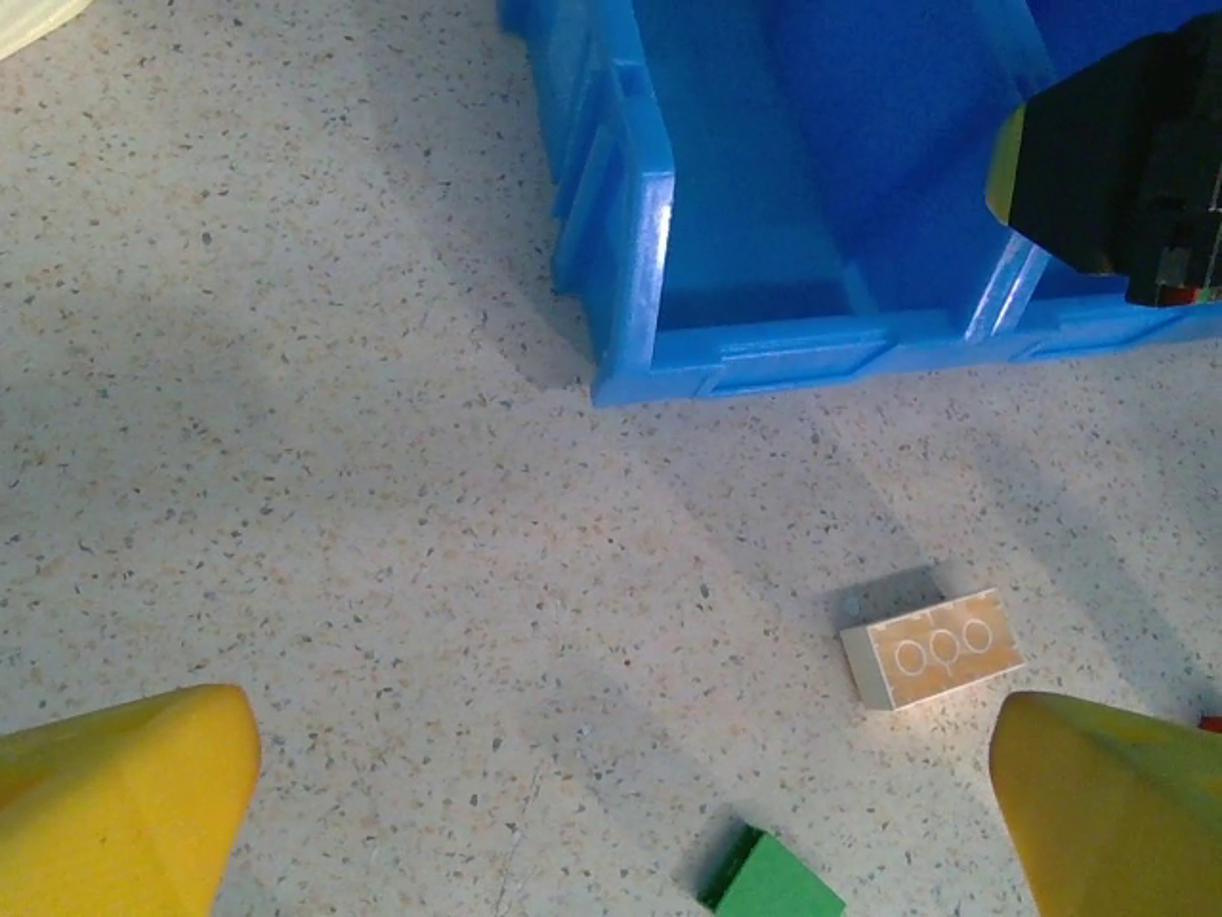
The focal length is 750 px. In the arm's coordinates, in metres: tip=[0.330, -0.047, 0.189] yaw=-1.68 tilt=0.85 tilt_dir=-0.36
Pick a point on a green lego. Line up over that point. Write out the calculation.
Green lego: at (776, 885)
Spot straight below the gripper: (484, 724)
Gap right in the image: about 0.099 m
Gap up in the image: about -0.051 m
Image right, in the arm's axes = (cos(yaw), sin(yaw)) = (cos(-1.68), sin(-1.68)) = (-0.109, -0.994)
Image up, in the arm's axes = (-sin(yaw), cos(yaw)) = (0.994, -0.109)
Move = gap right * image right + gap up * image up = 0.099 * (-0.109, -0.994) + (-0.051) * (0.994, -0.109) = (-0.061, -0.093) m
Target = tip + move = (0.330, -0.047) + (-0.061, -0.093) = (0.269, -0.140) m
Length of the move = sqrt((-0.061)^2 + (-0.093)^2) = 0.111 m
Lined up to begin with (within 0.02 m)? 0.111 >= 0.02, so no
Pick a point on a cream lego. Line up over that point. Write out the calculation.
Cream lego: at (932, 646)
Spot straight below the gripper: (484, 724)
Gap right in the image: about 0.166 m
Gap up in the image: about 0.028 m
Image right, in the arm's axes = (cos(yaw), sin(yaw)) = (cos(-1.68), sin(-1.68)) = (-0.109, -0.994)
Image up, in the arm's axes = (-sin(yaw), cos(yaw)) = (0.994, -0.109)
Move = gap right * image right + gap up * image up = 0.166 * (-0.109, -0.994) + 0.028 * (0.994, -0.109) = (0.010, -0.168) m
Target = tip + move = (0.330, -0.047) + (0.010, -0.168) = (0.340, -0.215) m
Length of the move = sqrt(0.010^2 + (-0.168)^2) = 0.168 m
Lined up to begin with (within 0.02 m)? 0.168 >= 0.02, so no
